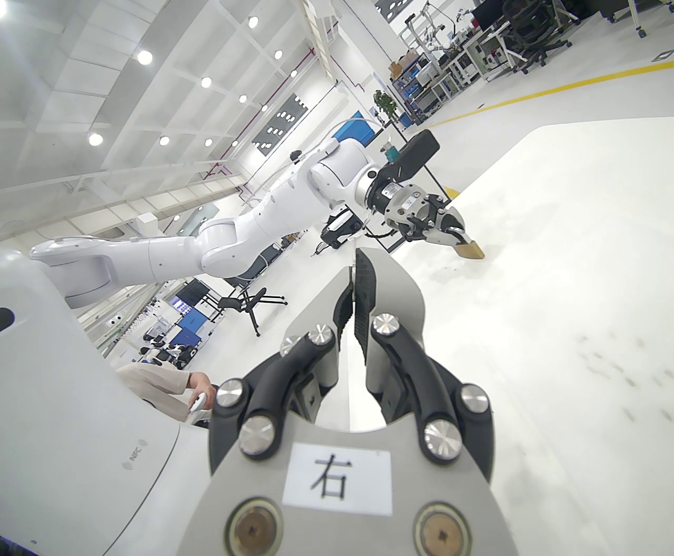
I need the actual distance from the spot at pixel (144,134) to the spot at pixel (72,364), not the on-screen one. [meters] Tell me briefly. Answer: 5.32 meters
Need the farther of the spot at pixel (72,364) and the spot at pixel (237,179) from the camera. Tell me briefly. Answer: The farther one is the spot at pixel (237,179).
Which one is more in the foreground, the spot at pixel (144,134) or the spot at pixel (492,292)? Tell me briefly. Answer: That's the spot at pixel (492,292).
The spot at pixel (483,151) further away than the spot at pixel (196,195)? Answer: no
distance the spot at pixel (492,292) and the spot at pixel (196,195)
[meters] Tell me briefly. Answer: It comes to 6.84 meters.
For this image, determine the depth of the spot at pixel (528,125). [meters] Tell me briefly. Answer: It's about 2.22 meters away.
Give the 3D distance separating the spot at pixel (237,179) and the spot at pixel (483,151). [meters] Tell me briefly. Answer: I'd say 5.51 meters.
